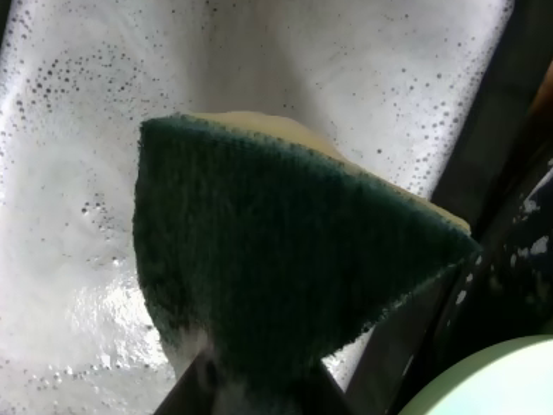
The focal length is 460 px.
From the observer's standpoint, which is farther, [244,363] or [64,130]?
[64,130]

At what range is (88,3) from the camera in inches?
6.54

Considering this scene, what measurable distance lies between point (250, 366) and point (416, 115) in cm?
13.8

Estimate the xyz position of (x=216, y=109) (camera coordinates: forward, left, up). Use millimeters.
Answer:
(179, 24, 38)

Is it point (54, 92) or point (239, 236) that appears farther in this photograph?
point (54, 92)

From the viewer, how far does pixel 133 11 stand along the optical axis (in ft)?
0.552

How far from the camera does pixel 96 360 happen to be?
0.645 ft

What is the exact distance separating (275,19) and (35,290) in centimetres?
14.6

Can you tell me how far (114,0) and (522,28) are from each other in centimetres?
15.1

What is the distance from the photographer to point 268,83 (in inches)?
7.02

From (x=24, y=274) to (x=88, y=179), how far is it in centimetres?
4.9

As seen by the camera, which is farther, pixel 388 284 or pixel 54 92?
pixel 54 92

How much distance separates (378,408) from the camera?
18.6cm

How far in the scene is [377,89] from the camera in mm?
183

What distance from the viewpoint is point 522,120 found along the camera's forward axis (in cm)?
16.7

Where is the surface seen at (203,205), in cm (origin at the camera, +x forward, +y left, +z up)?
(8.8, 1.4, 0.0)

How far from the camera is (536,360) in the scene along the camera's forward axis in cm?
19.6

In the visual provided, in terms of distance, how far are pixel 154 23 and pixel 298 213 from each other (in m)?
0.123

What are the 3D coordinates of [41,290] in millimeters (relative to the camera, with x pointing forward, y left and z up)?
(187, 99, -35)

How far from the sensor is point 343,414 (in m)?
0.066

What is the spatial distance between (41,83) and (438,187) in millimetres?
162
